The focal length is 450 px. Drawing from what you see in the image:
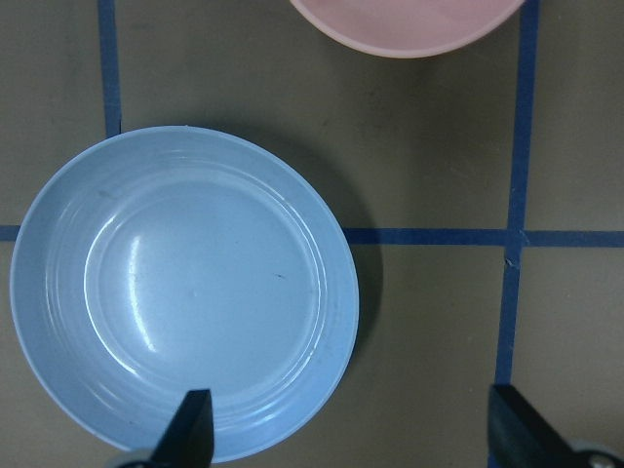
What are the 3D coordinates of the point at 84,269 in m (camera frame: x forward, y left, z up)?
(0.273, 0.138, -0.021)

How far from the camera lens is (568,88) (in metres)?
0.257

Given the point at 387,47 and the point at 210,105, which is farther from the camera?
the point at 210,105

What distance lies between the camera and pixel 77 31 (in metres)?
0.260

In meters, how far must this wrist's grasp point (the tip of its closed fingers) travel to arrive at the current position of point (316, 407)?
0.118

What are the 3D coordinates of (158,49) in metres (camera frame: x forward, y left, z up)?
(0.260, 0.089, 0.106)

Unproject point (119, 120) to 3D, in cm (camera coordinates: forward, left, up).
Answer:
(26.7, 11.5, 6.7)

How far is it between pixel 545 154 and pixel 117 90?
25.2cm

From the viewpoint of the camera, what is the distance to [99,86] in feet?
0.866

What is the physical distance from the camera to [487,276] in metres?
0.275

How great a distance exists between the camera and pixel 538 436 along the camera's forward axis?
0.114 meters

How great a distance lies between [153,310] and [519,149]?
239mm

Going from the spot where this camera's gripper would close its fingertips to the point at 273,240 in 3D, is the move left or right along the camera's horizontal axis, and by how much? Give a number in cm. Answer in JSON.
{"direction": "left", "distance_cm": 3.6}

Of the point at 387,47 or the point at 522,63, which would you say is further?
the point at 522,63

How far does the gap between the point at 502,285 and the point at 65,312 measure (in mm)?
266

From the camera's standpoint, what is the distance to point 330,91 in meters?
0.261

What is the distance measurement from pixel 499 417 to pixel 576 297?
175mm

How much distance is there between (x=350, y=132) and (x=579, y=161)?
0.134 meters

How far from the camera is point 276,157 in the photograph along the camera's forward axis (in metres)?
0.243

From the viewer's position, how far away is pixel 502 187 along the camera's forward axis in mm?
267

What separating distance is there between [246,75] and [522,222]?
0.184 meters

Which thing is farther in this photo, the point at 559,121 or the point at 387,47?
the point at 559,121

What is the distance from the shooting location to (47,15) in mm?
258

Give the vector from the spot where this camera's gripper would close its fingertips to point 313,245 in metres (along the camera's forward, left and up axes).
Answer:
(0.108, 0.012, 0.051)

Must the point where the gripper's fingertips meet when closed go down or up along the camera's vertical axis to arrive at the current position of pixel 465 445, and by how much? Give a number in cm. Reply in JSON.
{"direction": "down", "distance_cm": 7.9}
